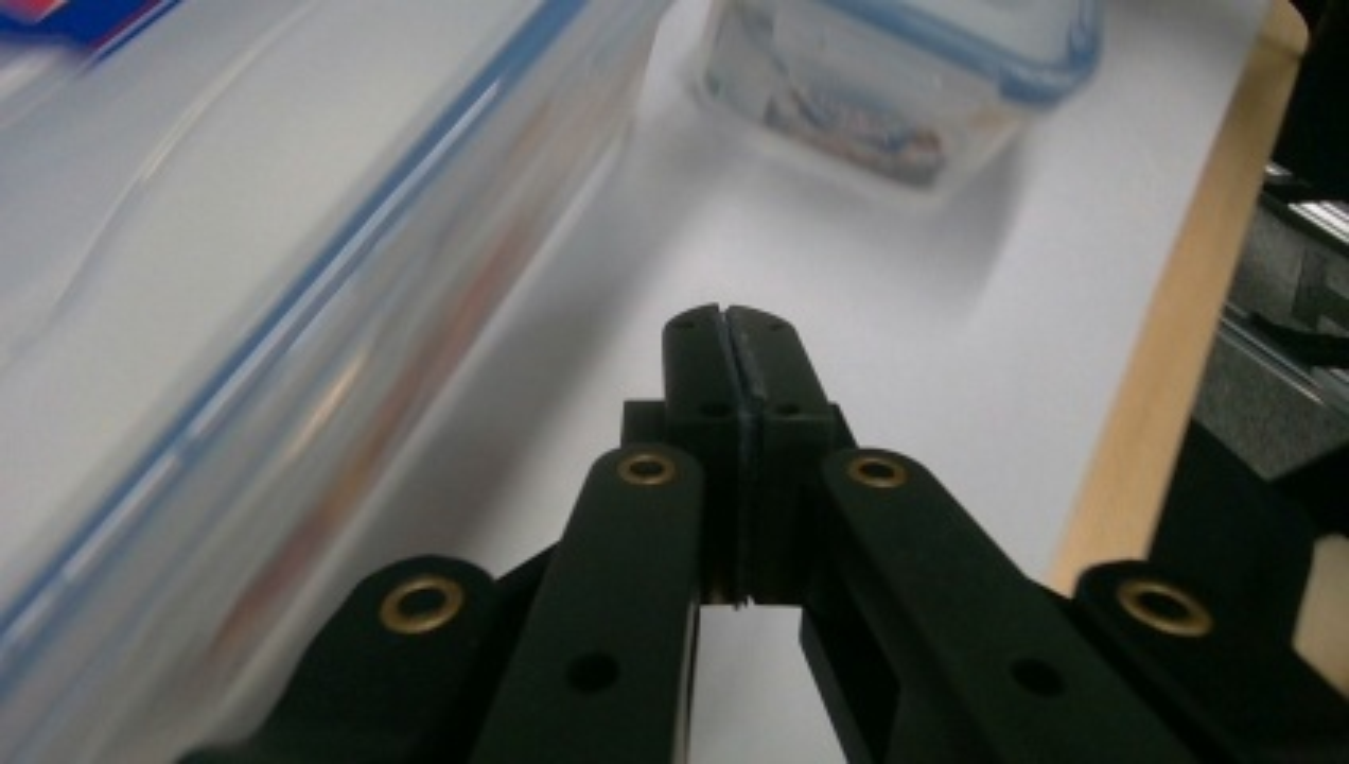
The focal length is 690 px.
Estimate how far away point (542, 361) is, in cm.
15.0
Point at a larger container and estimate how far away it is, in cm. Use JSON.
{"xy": [240, 319], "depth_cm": 13.8}
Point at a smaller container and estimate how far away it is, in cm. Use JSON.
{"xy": [908, 74], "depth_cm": 15.3}
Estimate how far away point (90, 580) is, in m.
0.096
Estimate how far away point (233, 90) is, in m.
0.160
